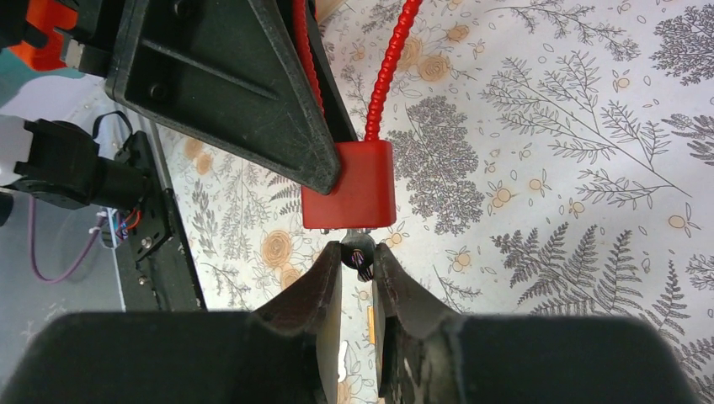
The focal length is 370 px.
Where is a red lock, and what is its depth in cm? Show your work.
Position in the image: (358, 206)
Edges: (346, 142), (349, 227)
Size in pixels = sqrt((349 - 346)^2 + (227 - 142)^2) = 85 px
True size ≈ 3.0 cm
Depth = focal length * true size / size in pixels = 370 * 3.0 / 85 = 13.1 cm
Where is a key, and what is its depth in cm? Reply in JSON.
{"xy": [358, 243], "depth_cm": 13.7}
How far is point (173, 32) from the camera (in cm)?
12.6
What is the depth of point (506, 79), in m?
0.310
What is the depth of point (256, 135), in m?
0.129
